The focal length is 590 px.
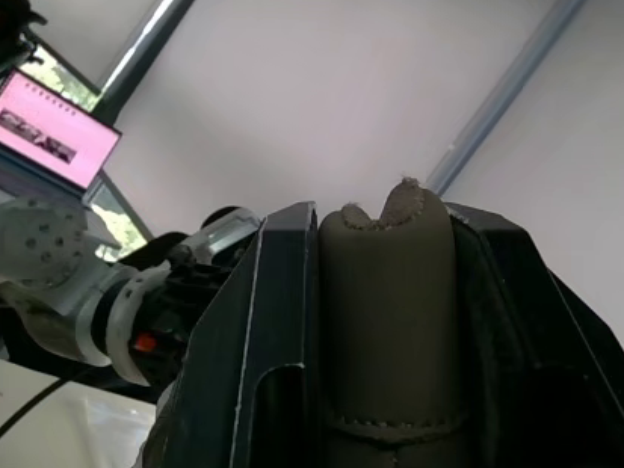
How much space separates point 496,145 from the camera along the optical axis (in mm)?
1170

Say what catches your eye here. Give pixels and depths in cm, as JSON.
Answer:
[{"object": "laptop", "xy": [43, 139], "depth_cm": 152.7}]

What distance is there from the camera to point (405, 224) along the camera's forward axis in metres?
0.081

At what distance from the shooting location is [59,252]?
35.2 centimetres

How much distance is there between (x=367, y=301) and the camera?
8.0cm

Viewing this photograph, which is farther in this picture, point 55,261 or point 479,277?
point 55,261

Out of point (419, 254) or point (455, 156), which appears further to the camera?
point (455, 156)

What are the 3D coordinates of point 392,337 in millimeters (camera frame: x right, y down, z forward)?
(11, 14, 79)

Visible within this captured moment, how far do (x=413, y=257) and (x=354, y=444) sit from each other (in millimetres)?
25

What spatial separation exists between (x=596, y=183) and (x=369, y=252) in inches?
42.67

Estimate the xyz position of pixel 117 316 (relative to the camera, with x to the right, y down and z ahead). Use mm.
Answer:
(-110, 46, 337)

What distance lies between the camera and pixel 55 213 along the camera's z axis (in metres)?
0.349

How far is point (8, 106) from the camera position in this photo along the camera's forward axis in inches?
57.08

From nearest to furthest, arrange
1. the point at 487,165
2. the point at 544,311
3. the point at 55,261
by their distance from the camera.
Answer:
1. the point at 544,311
2. the point at 55,261
3. the point at 487,165

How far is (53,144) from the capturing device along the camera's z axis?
1547mm

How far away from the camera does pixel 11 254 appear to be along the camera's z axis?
13.08 inches
